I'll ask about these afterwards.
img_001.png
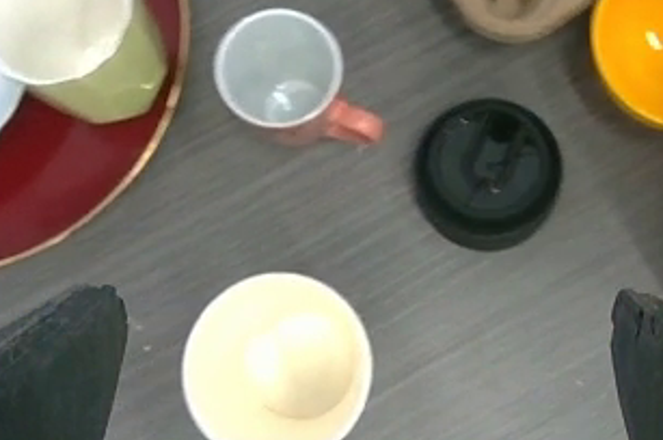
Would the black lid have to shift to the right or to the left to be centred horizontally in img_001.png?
left
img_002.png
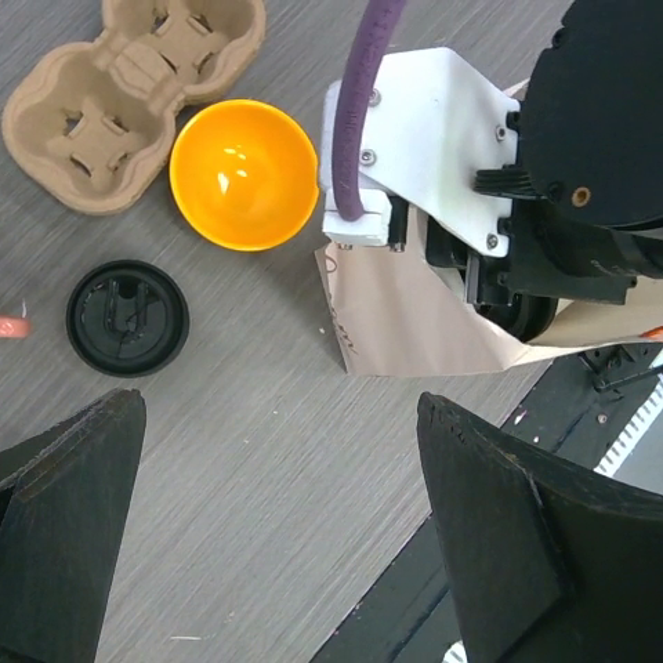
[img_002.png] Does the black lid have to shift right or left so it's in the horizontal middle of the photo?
right
